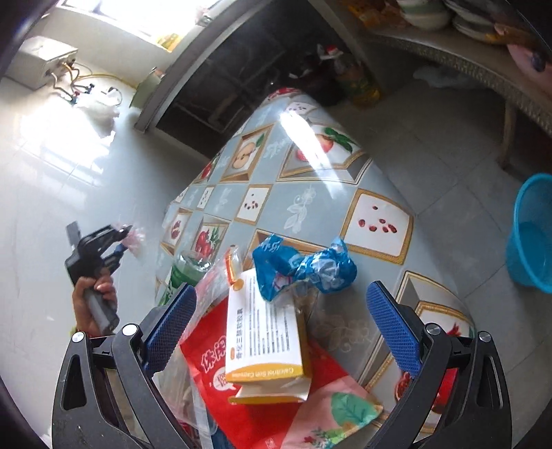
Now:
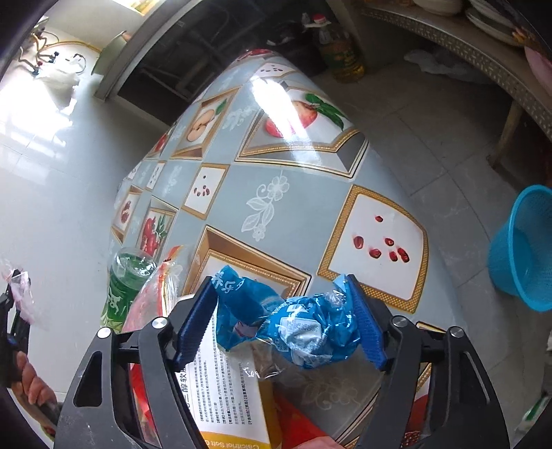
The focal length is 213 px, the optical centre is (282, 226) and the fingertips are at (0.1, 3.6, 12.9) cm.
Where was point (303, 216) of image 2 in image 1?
[326, 212]
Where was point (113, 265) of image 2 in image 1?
[177, 262]
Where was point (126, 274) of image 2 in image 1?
[188, 269]
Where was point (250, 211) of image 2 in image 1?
[290, 214]
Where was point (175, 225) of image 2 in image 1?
[228, 232]
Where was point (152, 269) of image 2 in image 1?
[209, 266]
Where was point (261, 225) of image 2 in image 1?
[298, 222]
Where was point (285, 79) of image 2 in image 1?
[308, 117]
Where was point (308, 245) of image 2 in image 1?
[330, 229]
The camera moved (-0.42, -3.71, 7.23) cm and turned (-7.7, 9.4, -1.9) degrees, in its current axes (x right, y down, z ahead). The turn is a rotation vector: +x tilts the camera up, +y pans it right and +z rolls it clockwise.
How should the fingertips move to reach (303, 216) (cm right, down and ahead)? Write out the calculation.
Match in image 1: (326, 212)
Lens distortion: small
With the camera's turn undone = (326, 212) rotated by (7.7, -9.4, 1.9) degrees = (292, 184)
Disparity in y = 184 - 216 = -32 px
Pixels from centre = 184 - 226 = -42 px
Depth = (focal length · move down - pixels from centre · move ahead) / disparity = (213 · (-3.71) - (-42) · 7.23) / (-32) = (-790.23 - (-303.66)) / (-32) = -486.57 / (-32) = 15.2 cm
Right of the camera = (x - centre x) · depth / focal length = (303 - 282) · 15.2 / 213 = 1.5 cm
Down from the camera = (y - centre y) · depth / focal length = (216 - 226) · 15.2 / 213 = -0.7 cm
Offset = (right, down, depth) - fingertips = (1.5, -0.7, 15.2) - (0.1, 3.6, 12.9) = (1.4, -4.3, 2.3) cm
Between the fingers? no
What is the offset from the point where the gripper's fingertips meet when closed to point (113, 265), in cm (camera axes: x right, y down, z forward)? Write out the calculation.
Match in image 1: (177, 262)
Lens distortion: too large to triangulate
Estimated depth ≈ 19.4 cm
Right of the camera ≈ -20.6 cm
Down from the camera ≈ 4.7 cm
Offset = (right, down, depth) - fingertips = (-20.6, 4.7, 19.4) - (0.1, 3.6, 12.9) = (-20.7, 1.1, 6.5) cm
Between the fingers? no
